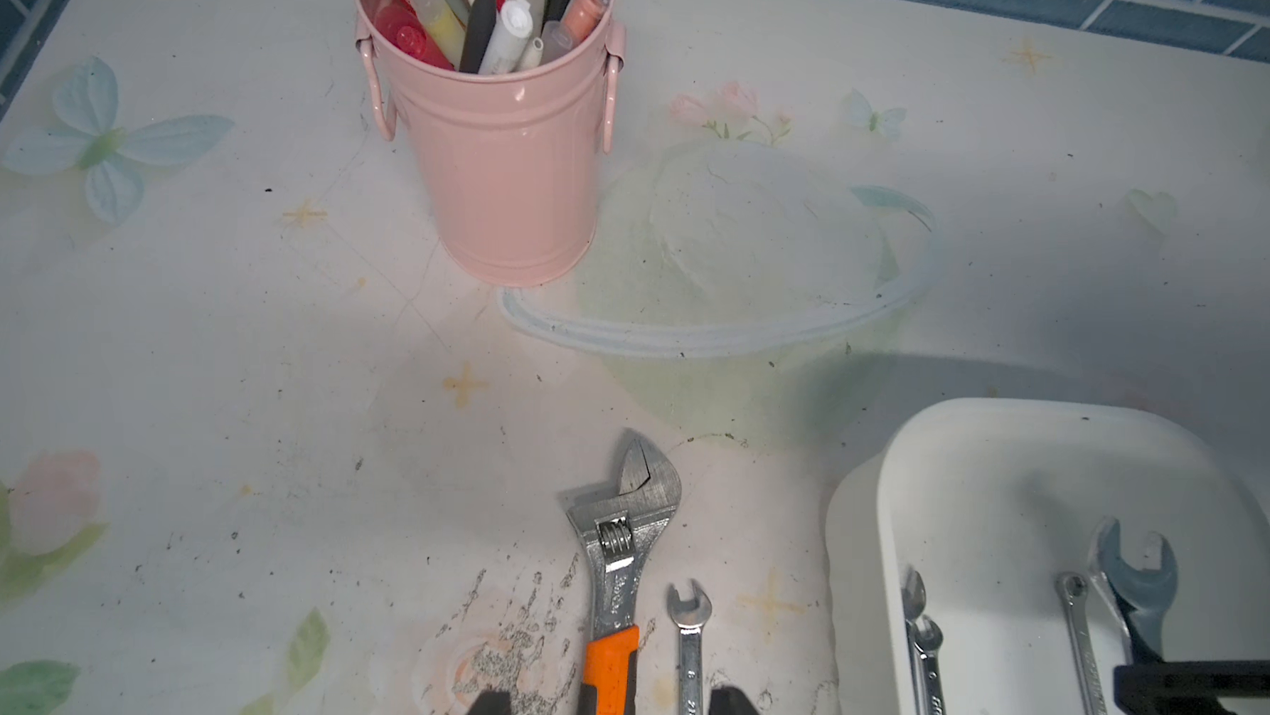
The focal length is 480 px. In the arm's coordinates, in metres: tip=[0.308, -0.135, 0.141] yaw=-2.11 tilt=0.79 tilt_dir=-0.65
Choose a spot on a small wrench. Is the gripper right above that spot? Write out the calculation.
Small wrench: at (1072, 588)
Spot straight below the gripper: (578, 635)
Error right in the image ≈ 0.254 m
Error up in the image ≈ 0.018 m
Image right, in the arm's axes = (cos(yaw), sin(yaw)) = (cos(-2.11), sin(-2.11)) = (-0.513, -0.858)
Image up, in the arm's axes = (-sin(yaw), cos(yaw)) = (0.858, -0.513)
Move = error right × image right + error up × image up = 0.254 × (-0.513, -0.858) + 0.018 × (0.858, -0.513) = (-0.115, -0.227) m
Goal = tip + move = (0.308, -0.135) + (-0.115, -0.227) = (0.193, -0.362) m
Length of the move = √((-0.115)² + (-0.227)²) = 0.254 m
Lined up (within 0.02 m)? 0.254 ≥ 0.02, so no
